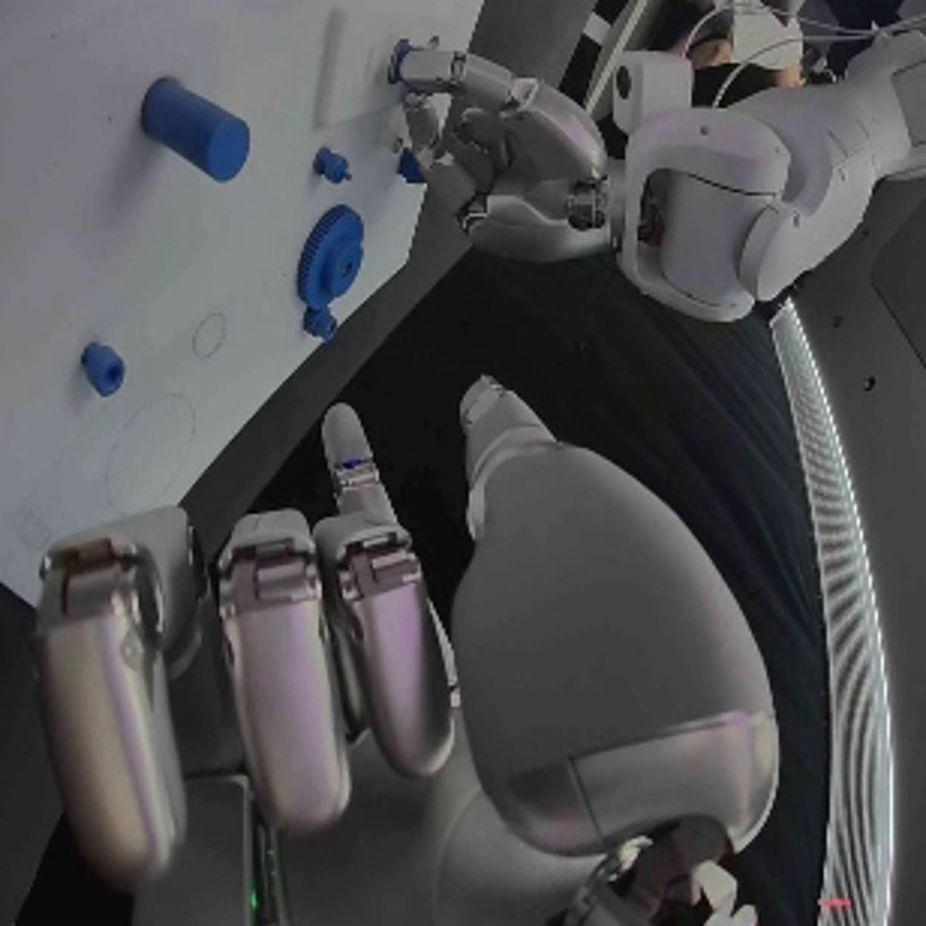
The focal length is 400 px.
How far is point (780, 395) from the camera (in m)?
1.83
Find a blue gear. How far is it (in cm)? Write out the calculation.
Location: (332, 260)
Edges: (304, 325), (351, 211)
Size in the image = √((351 - 304)² + (325 - 211)²) = 123 px
Real size ≈ 7.5 cm
Distance = focal length × real size / size in the image = 400 × 7.5 / 123 = 24.4 cm
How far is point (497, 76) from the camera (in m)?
0.18
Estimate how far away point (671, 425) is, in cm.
120.3
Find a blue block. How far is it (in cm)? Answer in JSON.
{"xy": [184, 124], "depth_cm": 8.4}
